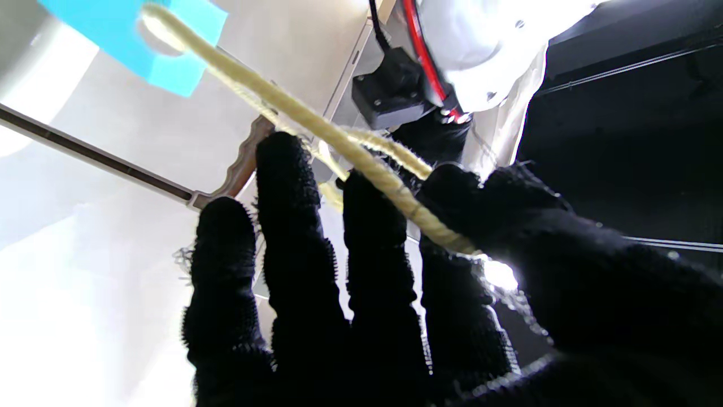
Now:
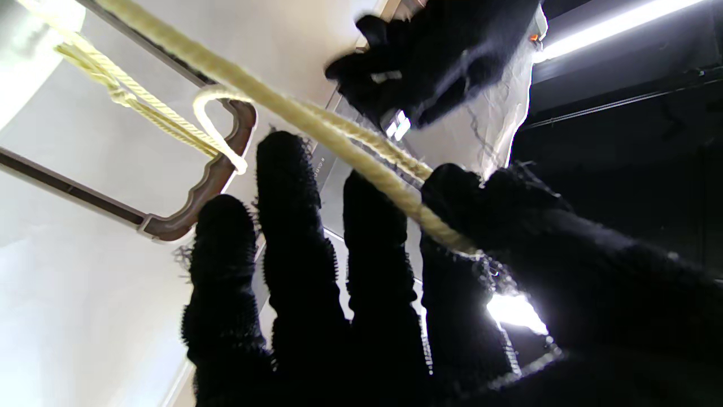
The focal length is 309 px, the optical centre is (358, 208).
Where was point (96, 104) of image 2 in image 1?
[127, 91]
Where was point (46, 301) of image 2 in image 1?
[99, 272]
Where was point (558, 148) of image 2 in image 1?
[576, 114]
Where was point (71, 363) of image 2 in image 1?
[125, 326]
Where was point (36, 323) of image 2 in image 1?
[93, 292]
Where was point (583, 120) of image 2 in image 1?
[603, 82]
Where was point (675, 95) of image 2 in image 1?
[702, 52]
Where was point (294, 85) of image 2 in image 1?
[308, 61]
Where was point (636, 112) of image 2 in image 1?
[660, 72]
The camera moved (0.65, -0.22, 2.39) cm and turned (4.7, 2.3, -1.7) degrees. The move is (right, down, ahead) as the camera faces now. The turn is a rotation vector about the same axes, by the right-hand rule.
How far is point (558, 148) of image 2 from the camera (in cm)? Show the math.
Match in image 1: (576, 114)
Lens distortion: small
Without the rotation = (576, 114) rotated by (-4.7, -2.3, 1.7) degrees = (556, 149)
Parallax in x = 556 - 558 = -2 px, too small to triangulate
Depth ≈ 168.7 cm
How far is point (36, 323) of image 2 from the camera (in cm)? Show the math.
Match in image 1: (93, 292)
Lens distortion: too large to triangulate
Depth ≈ 34.0 cm
